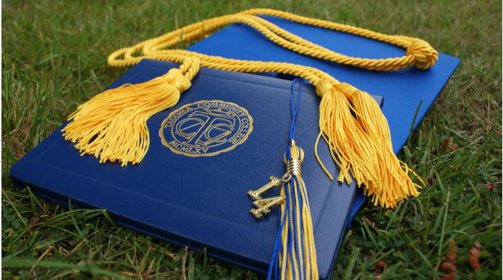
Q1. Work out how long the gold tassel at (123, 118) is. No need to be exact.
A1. 10 centimeters

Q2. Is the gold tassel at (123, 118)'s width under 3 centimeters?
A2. no

